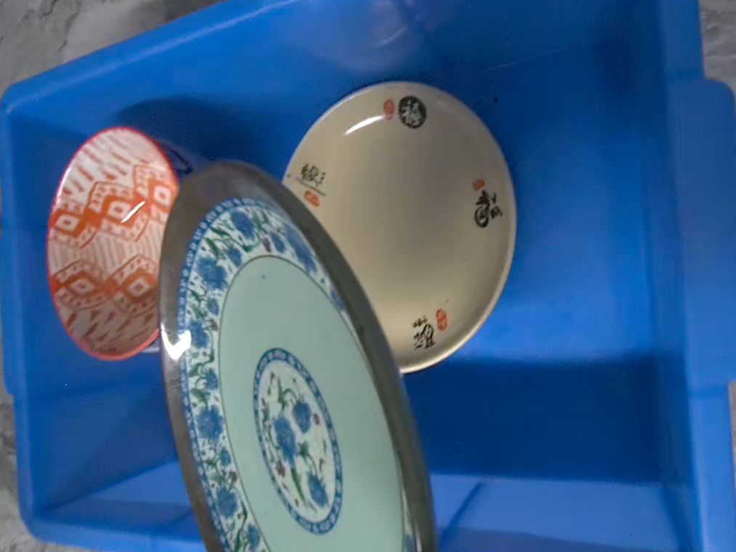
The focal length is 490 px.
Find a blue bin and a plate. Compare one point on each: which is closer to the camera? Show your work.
Blue bin: at (529, 4), depth ≈ 22.1 cm
Plate: at (398, 168), depth ≈ 29.0 cm
Compare the depths: 22.1 < 29.0
Closer to the camera: blue bin
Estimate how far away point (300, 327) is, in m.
0.131
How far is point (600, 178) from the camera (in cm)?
25.3
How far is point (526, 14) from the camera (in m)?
0.227
